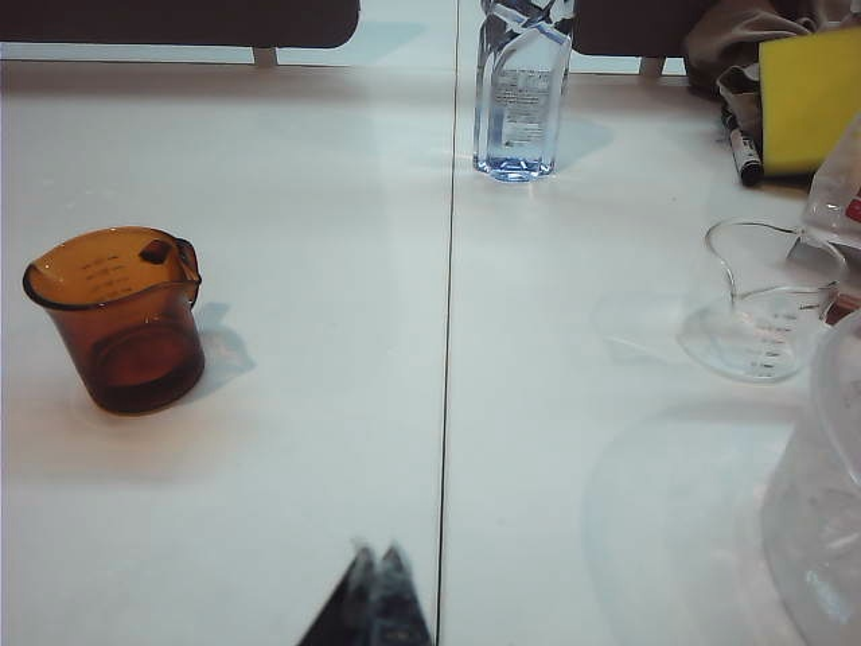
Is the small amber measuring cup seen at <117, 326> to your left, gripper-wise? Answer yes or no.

yes

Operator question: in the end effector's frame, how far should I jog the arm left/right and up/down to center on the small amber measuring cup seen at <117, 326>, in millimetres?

left by 117 mm, down by 43 mm

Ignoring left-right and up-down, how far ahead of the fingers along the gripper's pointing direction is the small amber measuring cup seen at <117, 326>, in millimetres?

135 mm

